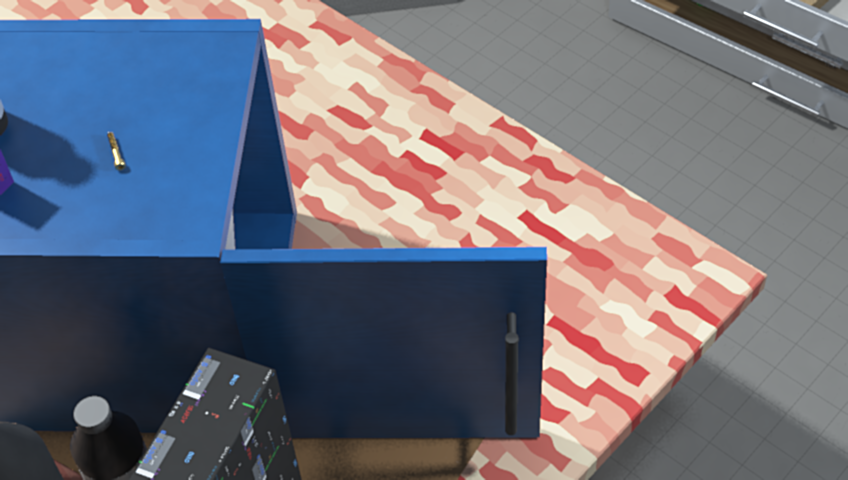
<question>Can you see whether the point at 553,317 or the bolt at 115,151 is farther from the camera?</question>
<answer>Of the point at 553,317 and the bolt at 115,151, the camera is farther from the point at 553,317.</answer>
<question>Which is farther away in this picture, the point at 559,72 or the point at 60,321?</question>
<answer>In terms of distance to the camera, between the point at 559,72 and the point at 60,321 the larger belongs to the point at 559,72.</answer>
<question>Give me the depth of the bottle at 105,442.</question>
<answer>The bottle at 105,442 is at a depth of 46.2 inches.</answer>
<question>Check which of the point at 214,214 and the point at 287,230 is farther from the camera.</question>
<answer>Comparing how far the point at 214,214 and the point at 287,230 are from the camera, the farther is the point at 287,230.</answer>
